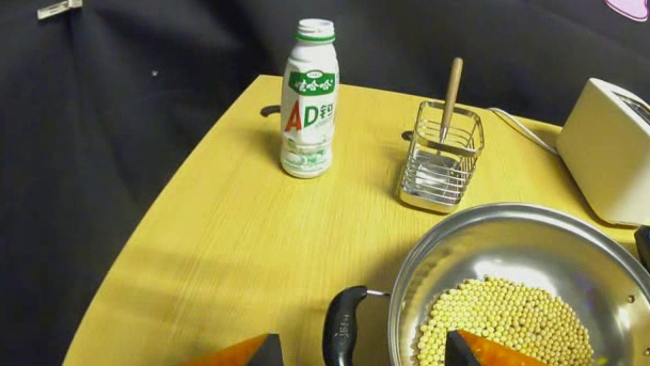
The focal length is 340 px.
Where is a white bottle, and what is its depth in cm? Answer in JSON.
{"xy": [307, 101], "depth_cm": 34.3}
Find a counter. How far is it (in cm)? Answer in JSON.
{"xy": [236, 241], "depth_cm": 31.4}
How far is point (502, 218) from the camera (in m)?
0.30
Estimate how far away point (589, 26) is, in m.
0.57
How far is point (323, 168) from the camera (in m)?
0.41
